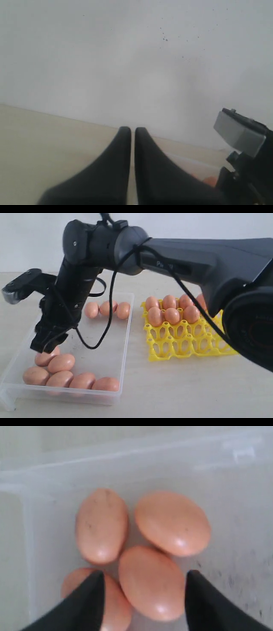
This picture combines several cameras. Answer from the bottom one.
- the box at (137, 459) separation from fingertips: 129 mm
